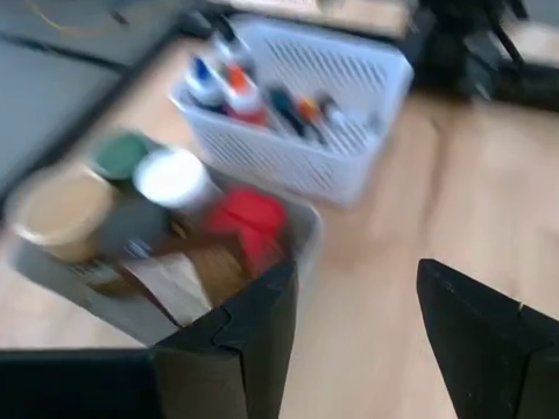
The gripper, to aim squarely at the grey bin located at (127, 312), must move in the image down.
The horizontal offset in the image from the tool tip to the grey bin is 17.6 centimetres left.
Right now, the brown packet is 15.5 centimetres from the gripper tips.
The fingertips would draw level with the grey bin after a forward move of 16.8 centimetres.
